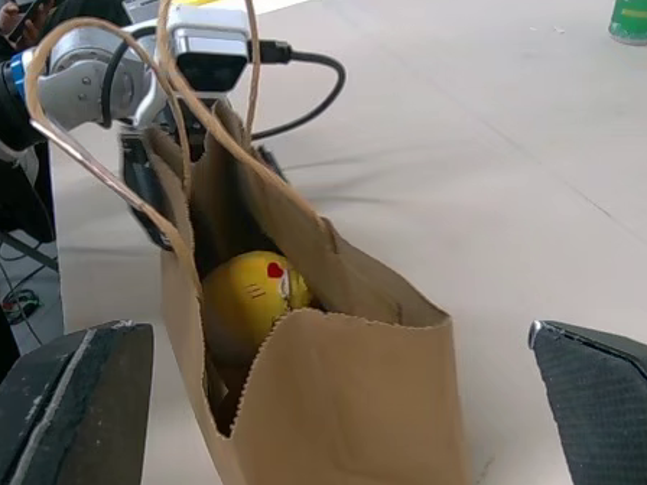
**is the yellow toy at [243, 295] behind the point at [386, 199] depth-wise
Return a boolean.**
false

